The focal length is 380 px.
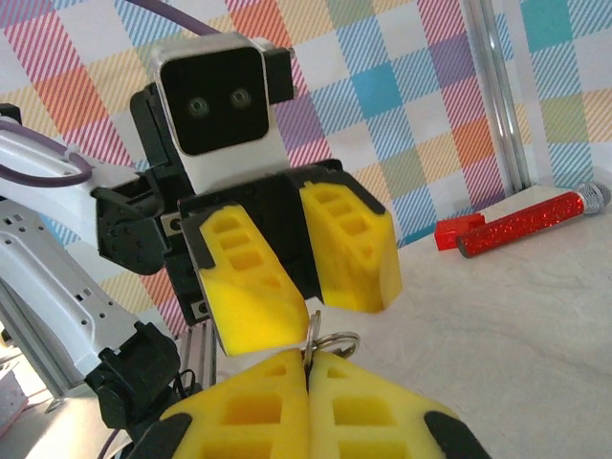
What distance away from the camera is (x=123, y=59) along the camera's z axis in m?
0.64

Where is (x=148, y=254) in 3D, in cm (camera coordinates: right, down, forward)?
(-11.2, 1.7, 27.3)

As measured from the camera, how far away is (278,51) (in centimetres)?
15.8

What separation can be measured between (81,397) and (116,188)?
54.0cm

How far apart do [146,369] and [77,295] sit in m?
0.11

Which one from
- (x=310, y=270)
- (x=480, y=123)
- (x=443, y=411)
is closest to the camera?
(x=443, y=411)

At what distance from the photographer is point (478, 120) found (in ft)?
2.63

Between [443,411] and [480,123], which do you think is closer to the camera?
[443,411]

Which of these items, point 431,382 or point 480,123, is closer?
point 431,382

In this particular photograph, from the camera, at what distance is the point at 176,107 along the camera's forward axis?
0.507 ft

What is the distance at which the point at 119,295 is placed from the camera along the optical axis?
0.71 meters

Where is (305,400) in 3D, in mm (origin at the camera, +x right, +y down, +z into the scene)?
(1, 31, 68)

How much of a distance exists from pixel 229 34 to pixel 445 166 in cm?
72.9

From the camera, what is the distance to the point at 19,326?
65.3 centimetres

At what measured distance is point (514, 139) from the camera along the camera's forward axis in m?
0.80

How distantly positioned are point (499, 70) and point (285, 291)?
2.746 feet

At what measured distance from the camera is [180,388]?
456 mm

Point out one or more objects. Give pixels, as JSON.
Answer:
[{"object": "silver ring", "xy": [334, 342]}]
